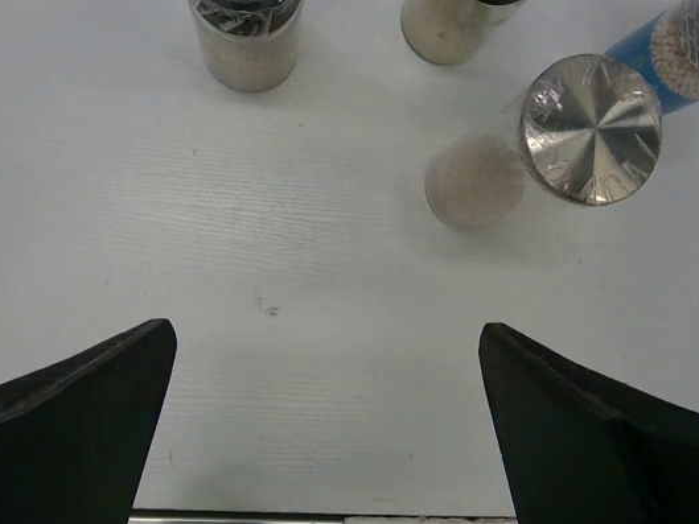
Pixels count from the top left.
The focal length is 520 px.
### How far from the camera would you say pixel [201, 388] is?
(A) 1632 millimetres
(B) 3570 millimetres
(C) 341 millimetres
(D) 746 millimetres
C

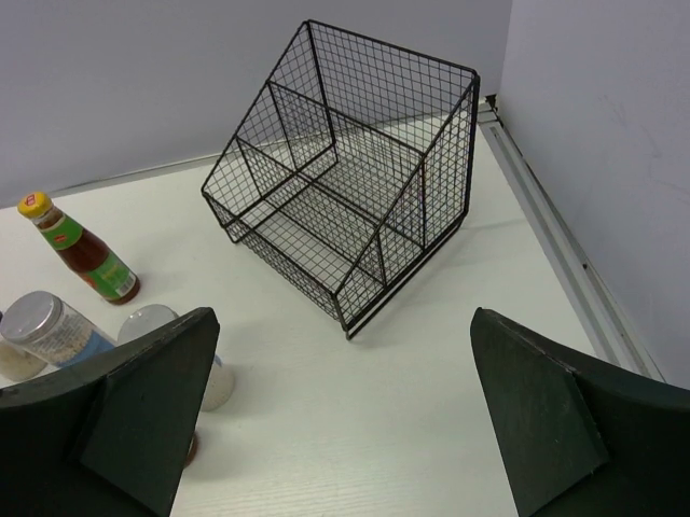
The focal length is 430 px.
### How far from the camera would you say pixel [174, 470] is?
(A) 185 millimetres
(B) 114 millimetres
B

